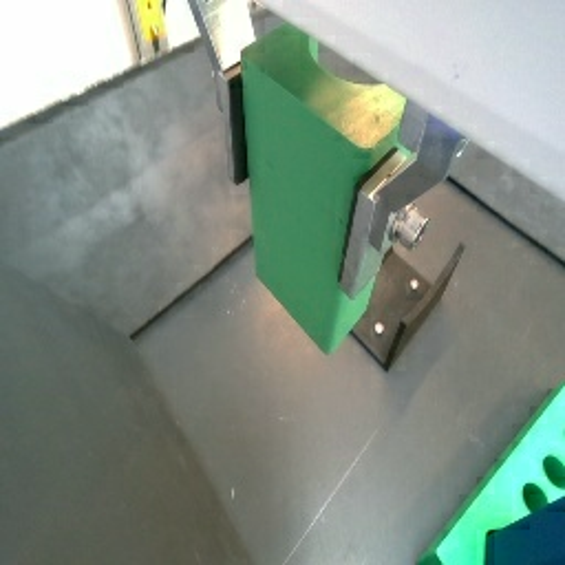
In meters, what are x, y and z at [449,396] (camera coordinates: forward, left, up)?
(0.386, -0.195, -0.094)

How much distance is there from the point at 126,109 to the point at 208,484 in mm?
335

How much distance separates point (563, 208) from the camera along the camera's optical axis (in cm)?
47.8

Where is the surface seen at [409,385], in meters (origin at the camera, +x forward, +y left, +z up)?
(0.392, -0.152, -0.086)

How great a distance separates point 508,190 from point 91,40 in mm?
593

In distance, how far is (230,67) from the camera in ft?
0.457

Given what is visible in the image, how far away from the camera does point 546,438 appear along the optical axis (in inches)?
12.34

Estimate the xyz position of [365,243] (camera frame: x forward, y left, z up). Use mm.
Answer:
(128, -33, 11)

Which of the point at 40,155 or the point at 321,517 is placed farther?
the point at 40,155

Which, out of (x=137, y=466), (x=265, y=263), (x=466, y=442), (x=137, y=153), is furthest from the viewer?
(x=137, y=153)

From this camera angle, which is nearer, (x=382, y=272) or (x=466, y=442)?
(x=466, y=442)

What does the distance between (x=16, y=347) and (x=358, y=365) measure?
0.337 m

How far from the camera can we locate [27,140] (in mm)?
372

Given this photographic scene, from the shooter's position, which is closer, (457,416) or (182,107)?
(457,416)

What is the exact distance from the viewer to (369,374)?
0.398 m

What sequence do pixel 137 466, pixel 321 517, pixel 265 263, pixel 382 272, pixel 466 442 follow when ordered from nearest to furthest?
pixel 265 263
pixel 137 466
pixel 321 517
pixel 466 442
pixel 382 272

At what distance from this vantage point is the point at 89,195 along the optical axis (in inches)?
15.47

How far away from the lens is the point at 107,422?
30.0cm

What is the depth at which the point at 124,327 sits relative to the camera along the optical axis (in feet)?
1.335

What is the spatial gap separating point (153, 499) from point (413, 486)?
245 mm

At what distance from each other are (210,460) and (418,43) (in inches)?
13.49

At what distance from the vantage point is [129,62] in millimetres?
453

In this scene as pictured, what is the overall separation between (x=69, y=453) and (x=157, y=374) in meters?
0.141
